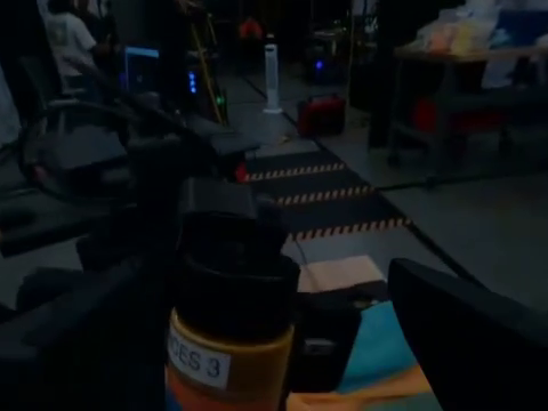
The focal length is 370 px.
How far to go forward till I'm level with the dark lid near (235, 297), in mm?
About 8 mm.
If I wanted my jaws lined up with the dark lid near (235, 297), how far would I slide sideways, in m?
Something like 0.012 m to the left.
